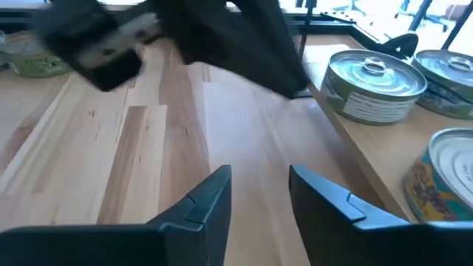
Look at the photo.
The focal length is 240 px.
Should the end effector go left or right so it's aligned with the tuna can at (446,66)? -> right
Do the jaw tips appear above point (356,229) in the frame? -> yes
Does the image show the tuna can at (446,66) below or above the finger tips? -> above
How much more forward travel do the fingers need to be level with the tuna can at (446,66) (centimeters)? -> 15.2 centimeters
